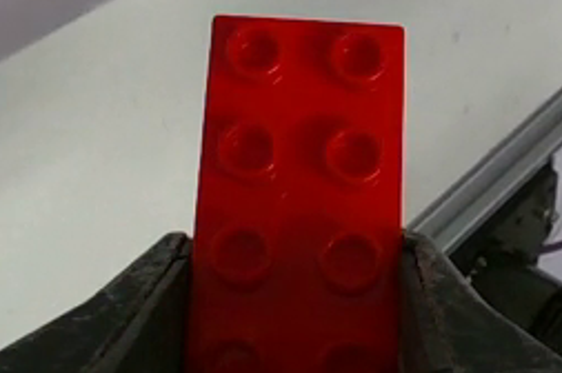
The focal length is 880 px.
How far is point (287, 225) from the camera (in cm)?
13.9
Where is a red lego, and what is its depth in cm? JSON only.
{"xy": [292, 334], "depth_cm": 13.4}
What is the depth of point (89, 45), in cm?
28.9
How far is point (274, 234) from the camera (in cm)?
13.8
